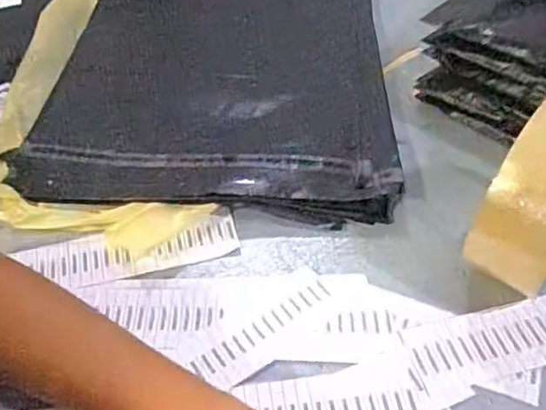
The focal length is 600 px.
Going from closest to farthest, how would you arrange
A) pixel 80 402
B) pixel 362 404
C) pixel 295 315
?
pixel 80 402 → pixel 362 404 → pixel 295 315

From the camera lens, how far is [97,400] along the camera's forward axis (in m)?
0.322

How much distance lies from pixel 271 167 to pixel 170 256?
0.345 feet

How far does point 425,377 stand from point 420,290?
6.2 centimetres

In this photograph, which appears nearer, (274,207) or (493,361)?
(493,361)

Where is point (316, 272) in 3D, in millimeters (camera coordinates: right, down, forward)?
(29, 47, 435)

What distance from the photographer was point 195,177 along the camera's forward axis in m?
0.478

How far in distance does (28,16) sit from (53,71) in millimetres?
169

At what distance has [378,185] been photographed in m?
0.455

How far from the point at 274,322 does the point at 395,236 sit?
0.379 feet

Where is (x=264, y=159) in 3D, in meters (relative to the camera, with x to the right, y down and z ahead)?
(-0.008, -0.037, 0.485)

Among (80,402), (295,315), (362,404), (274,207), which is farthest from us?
(274,207)

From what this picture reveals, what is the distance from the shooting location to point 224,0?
668mm

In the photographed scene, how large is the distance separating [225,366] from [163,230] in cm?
11.6

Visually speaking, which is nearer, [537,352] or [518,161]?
[518,161]

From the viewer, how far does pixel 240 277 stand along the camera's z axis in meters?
0.437

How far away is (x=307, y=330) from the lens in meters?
0.411

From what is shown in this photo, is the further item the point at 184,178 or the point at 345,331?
the point at 184,178

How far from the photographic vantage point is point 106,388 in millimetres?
322

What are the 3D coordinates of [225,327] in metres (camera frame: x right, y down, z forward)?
(-0.033, 0.081, 0.410)

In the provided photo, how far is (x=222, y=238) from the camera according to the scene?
1.511 ft

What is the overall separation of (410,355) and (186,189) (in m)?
0.200

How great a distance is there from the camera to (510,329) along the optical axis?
41.0 cm
